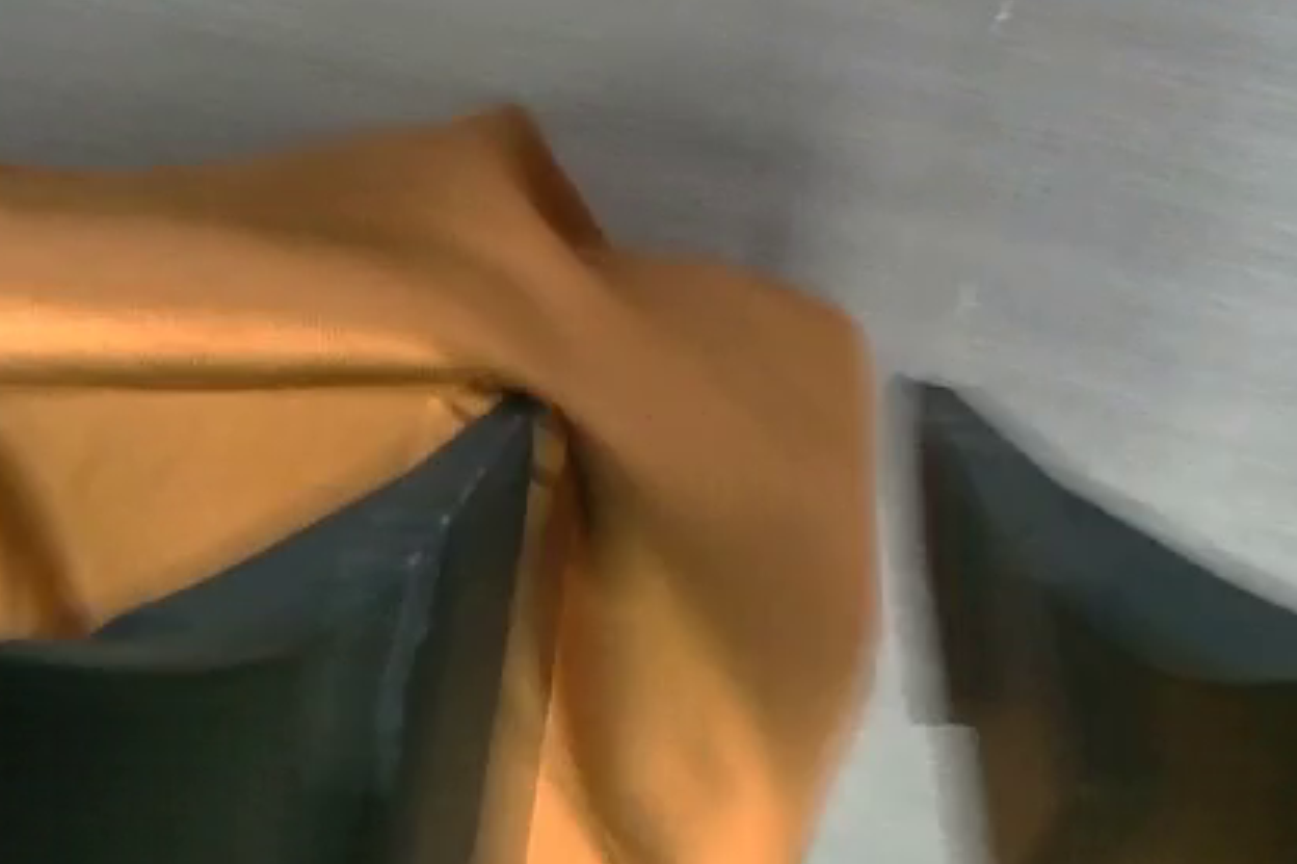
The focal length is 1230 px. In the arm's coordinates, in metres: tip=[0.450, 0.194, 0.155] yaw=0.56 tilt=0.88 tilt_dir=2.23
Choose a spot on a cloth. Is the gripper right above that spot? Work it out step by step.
Cloth: pixel (229, 407)
Going straight down, the gripper lands at: (813, 345)
Offset right in the image ≈ -0.124 m
Offset up in the image ≈ -0.012 m
Image right, in the arm's axes = (cos(yaw), sin(yaw)) = (cos(0.56), sin(0.56)) = (0.847, 0.531)
Image up, in the arm's axes = (-sin(yaw), cos(yaw)) = (-0.531, 0.847)
Move = offset right × image right + offset up × image up = -0.124 × (0.847, 0.531) + (-0.012) × (-0.531, 0.847) = (-0.099, -0.076) m
Target = tip + move = (0.450, 0.194) + (-0.099, -0.076) = (0.351, 0.118) m
Length of the move = √((-0.099)² + (-0.076)²) = 0.125 m
Lined up (within 0.02 m)? 0.125 ≥ 0.02, so no
